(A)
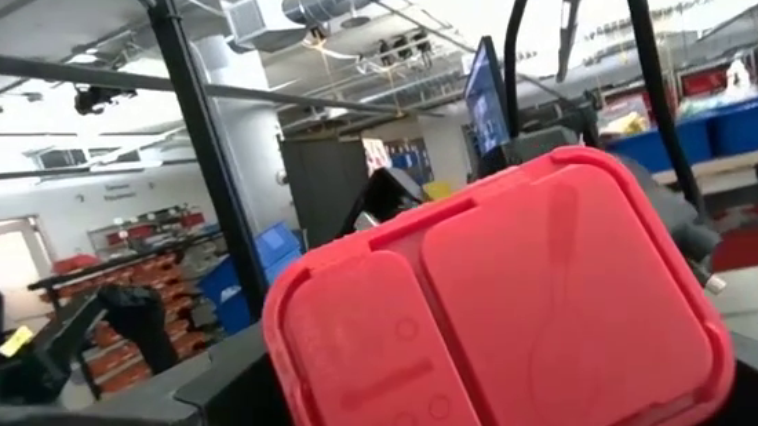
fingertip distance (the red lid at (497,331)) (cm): 4.6
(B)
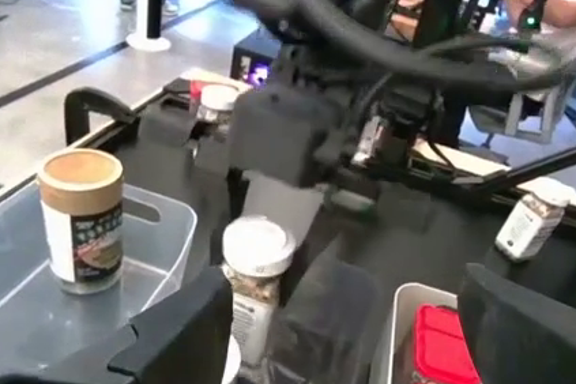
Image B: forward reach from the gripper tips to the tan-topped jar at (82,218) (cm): 22.0
